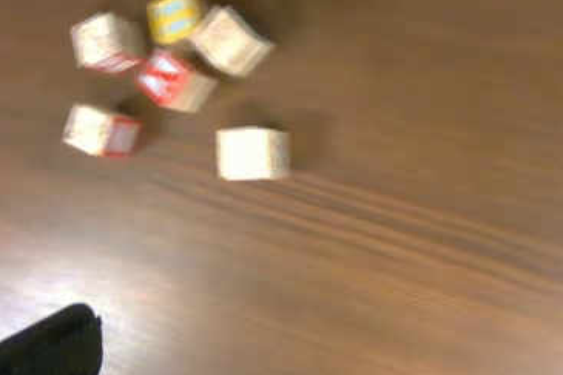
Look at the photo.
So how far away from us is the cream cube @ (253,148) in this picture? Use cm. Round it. About 31 cm.
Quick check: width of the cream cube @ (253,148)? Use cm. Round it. 4 cm wide.
